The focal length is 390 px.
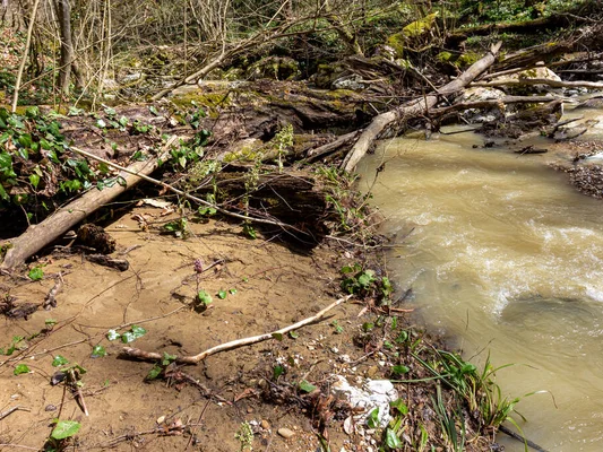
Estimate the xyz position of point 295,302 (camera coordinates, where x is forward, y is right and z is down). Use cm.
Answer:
(322, -5, 62)

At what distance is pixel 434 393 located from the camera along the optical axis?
8.64 feet

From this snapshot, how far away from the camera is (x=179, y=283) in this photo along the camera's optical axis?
10.3ft

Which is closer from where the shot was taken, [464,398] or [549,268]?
[464,398]

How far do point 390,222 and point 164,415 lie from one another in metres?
3.49

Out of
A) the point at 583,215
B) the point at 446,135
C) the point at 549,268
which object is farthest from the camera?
the point at 446,135

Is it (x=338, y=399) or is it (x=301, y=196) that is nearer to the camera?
(x=338, y=399)

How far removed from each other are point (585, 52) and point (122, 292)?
1333cm

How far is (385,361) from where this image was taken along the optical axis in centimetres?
282

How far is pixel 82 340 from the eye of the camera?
2.43 metres

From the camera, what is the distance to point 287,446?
6.81ft

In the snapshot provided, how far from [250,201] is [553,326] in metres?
3.05

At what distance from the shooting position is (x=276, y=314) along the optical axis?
301 centimetres

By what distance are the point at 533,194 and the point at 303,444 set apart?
4.84m

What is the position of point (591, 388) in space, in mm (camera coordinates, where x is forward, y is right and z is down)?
(2704, 1993, 1117)

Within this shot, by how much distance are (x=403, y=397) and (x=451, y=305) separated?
125cm

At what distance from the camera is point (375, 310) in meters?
3.38

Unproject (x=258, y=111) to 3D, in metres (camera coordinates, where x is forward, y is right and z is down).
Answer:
(5.84, -0.64, -1.70)

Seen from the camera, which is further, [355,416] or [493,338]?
[493,338]

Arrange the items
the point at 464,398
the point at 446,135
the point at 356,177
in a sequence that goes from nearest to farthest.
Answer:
1. the point at 464,398
2. the point at 356,177
3. the point at 446,135

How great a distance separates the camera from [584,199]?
522cm

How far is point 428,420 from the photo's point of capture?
2452mm

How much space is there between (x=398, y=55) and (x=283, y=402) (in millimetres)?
10492
